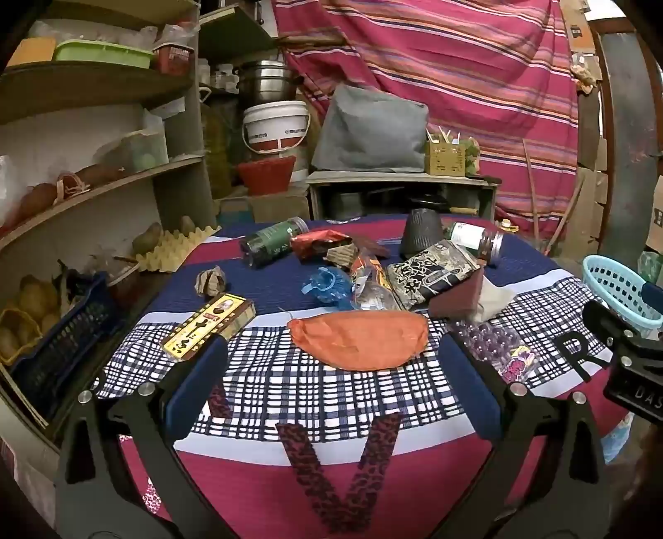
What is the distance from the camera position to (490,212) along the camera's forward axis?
0.887m

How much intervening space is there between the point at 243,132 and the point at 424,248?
1027mm

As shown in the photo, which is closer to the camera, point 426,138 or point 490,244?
point 490,244

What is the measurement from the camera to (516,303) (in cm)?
28.0

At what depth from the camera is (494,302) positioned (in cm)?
25.8

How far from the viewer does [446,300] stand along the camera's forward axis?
272mm

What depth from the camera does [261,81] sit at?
86.8cm

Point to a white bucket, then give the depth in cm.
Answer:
(275, 126), 94.7 cm

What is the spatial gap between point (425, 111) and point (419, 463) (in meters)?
1.056

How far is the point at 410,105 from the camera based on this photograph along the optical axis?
32.50 inches

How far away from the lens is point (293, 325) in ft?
0.878

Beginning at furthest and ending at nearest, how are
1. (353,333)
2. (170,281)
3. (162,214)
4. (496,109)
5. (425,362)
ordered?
1. (496,109)
2. (162,214)
3. (170,281)
4. (353,333)
5. (425,362)

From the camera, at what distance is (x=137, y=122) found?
2.017ft

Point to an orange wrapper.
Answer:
(358, 338)

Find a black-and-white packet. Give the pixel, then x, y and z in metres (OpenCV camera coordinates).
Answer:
[435,272], at (0.125, 0.009, 0.290)

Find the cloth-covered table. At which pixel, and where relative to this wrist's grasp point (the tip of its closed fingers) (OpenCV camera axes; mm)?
[331, 476], offset (0, 116, 5)

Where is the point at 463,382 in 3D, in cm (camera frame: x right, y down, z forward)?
(4.7, 4.2, 7.6)

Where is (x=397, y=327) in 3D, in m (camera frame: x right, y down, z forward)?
(0.065, 0.063, 0.245)

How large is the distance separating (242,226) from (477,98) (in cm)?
132.9

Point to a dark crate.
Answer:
(62, 353)

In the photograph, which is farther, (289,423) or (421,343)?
(421,343)

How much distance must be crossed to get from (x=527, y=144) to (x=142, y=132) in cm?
184.4

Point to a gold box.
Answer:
(209, 327)
